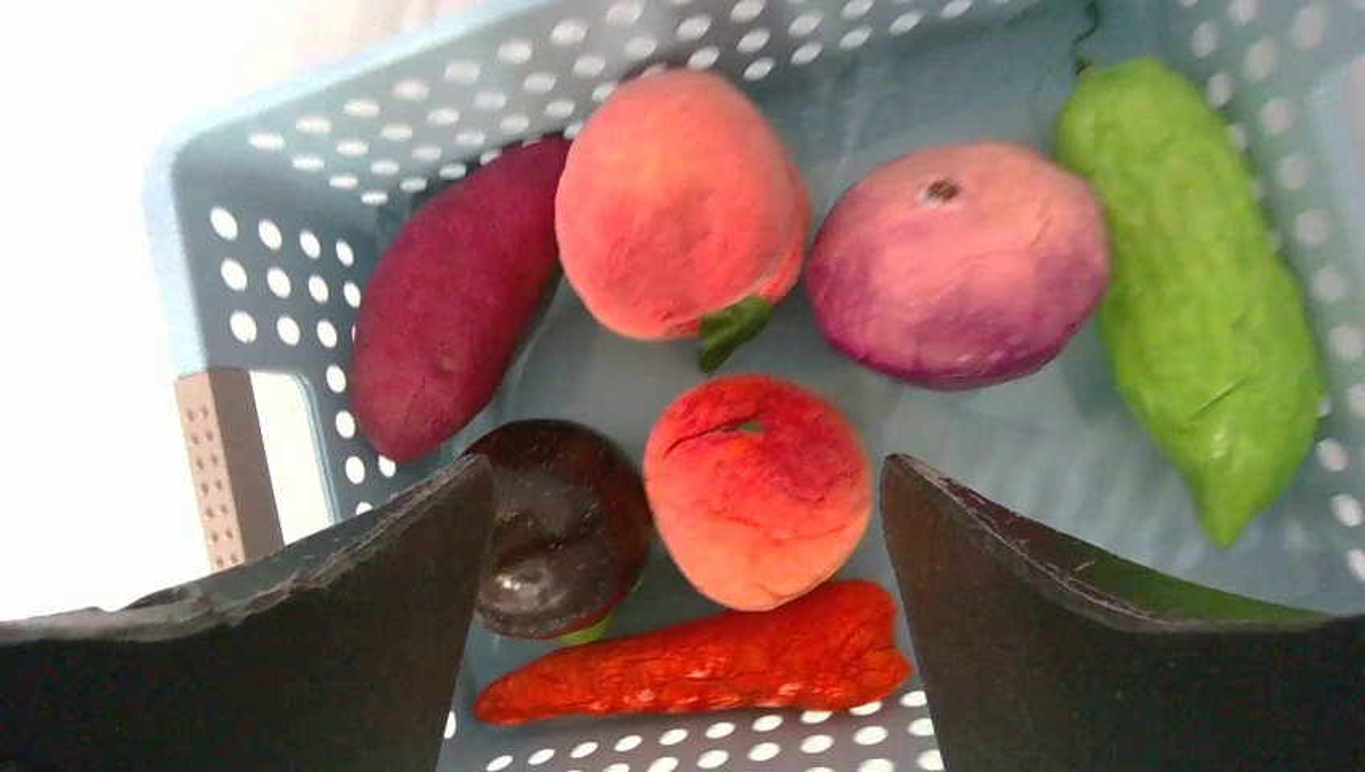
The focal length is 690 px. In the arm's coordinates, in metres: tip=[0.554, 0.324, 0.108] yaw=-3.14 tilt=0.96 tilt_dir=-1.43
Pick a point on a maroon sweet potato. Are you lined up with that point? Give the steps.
Maroon sweet potato: at (451, 296)
Going straight down, the gripper lands at: (705, 463)
Offset right in the picture ≈ -0.078 m
Offset up in the picture ≈ 0.048 m
Picture right, in the arm's axes = (cos(yaw), sin(yaw)) = (cos(-3.14), sin(-3.14)) = (-1.000, -0.002)
Picture up, in the arm's axes = (-sin(yaw), cos(yaw)) = (0.002, -1.000)
Move = offset right × picture right + offset up × picture up = -0.078 × (-1.000, -0.002) + 0.048 × (0.002, -1.000) = (0.078, -0.048) m
Goal = tip + move = (0.554, 0.324) + (0.078, -0.048) = (0.632, 0.276) m
Distance to move = √(0.078² + (-0.048)²) = 0.092 m
Lined up (within 0.02 m)? 0.092 ≥ 0.02, so no
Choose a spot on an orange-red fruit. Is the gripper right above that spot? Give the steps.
Orange-red fruit: at (757, 491)
Going straight down, the gripper lands at: (705, 463)
Offset right in the picture ≈ 0.013 m
Offset up in the picture ≈ -0.006 m
Picture right, in the arm's axes = (cos(yaw), sin(yaw)) = (cos(-3.14), sin(-3.14)) = (-1.000, -0.002)
Picture up, in the arm's axes = (-sin(yaw), cos(yaw)) = (0.002, -1.000)
Move = offset right × picture right + offset up × picture up = 0.013 × (-1.000, -0.002) + (-0.006) × (0.002, -1.000) = (-0.013, 0.006) m
Goal = tip + move = (0.554, 0.324) + (-0.013, 0.006) = (0.541, 0.330) m
Distance to move = √((-0.013)² + 0.006²) = 0.014 m
Lined up (within 0.02 m)? 0.014 < 0.02, so yes
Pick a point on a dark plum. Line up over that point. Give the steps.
Dark plum: at (565, 521)
Going straight down, the gripper lands at: (705, 463)
Offset right in the picture ≈ -0.040 m
Offset up in the picture ≈ -0.017 m
Picture right, in the arm's axes = (cos(yaw), sin(yaw)) = (cos(-3.14), sin(-3.14)) = (-1.000, -0.002)
Picture up, in the arm's axes = (-sin(yaw), cos(yaw)) = (0.002, -1.000)
Move = offset right × picture right + offset up × picture up = -0.040 × (-1.000, -0.002) + (-0.017) × (0.002, -1.000) = (0.040, 0.017) m
Goal = tip + move = (0.554, 0.324) + (0.040, 0.017) = (0.594, 0.341) m
Distance to move = √(0.040² + 0.017²) = 0.043 m
Lined up to begin with (within 0.02 m)? 0.043 ≥ 0.02, so no
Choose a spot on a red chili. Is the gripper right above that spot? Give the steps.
Red chili: at (710, 660)
Going straight down, the gripper lands at: (705, 463)
Offset right in the picture ≈ -0.003 m
Offset up in the picture ≈ -0.057 m
Picture right, in the arm's axes = (cos(yaw), sin(yaw)) = (cos(-3.14), sin(-3.14)) = (-1.000, -0.002)
Picture up, in the arm's axes = (-sin(yaw), cos(yaw)) = (0.002, -1.000)
Move = offset right × picture right + offset up × picture up = -0.003 × (-1.000, -0.002) + (-0.057) × (0.002, -1.000) = (0.003, 0.057) m
Goal = tip + move = (0.554, 0.324) + (0.003, 0.057) = (0.557, 0.381) m
Distance to move = √(0.003² + 0.057²) = 0.057 m
Lined up (within 0.02 m)? 0.057 ≥ 0.02, so no
